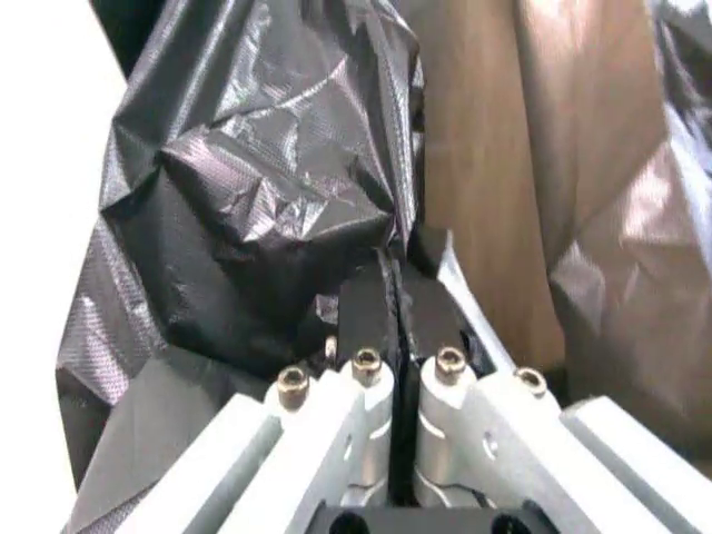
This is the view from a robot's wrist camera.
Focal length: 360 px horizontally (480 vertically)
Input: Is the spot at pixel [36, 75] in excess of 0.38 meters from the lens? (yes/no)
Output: No.
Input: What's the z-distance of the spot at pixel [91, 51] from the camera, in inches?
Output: About 7.1 inches.
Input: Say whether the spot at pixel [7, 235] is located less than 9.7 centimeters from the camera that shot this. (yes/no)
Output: No.
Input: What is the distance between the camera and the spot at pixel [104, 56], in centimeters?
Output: About 18.3 centimeters.
